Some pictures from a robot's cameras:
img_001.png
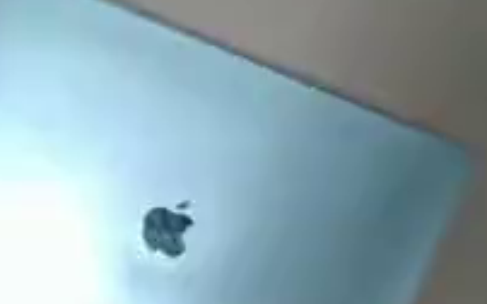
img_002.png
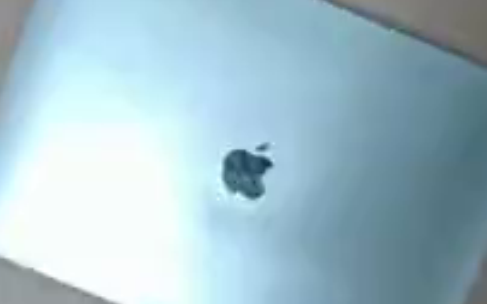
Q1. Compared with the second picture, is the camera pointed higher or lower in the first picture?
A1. higher

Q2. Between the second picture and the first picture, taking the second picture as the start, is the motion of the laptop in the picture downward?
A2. yes

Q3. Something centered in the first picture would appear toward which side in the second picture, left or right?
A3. right

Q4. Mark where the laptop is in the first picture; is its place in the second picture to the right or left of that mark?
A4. right

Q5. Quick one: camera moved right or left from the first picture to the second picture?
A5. left

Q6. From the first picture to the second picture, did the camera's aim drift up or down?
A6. down

